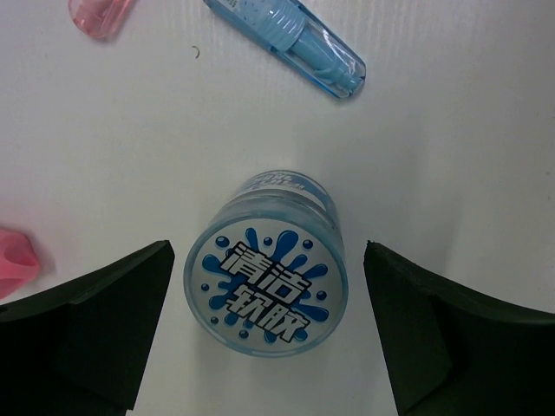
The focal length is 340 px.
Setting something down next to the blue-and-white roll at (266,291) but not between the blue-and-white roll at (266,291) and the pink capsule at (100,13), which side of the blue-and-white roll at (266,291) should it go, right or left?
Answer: Right.
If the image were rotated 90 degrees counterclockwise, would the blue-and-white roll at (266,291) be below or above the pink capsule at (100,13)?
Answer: Above.
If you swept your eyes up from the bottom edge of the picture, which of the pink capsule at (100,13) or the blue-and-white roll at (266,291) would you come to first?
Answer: The blue-and-white roll.
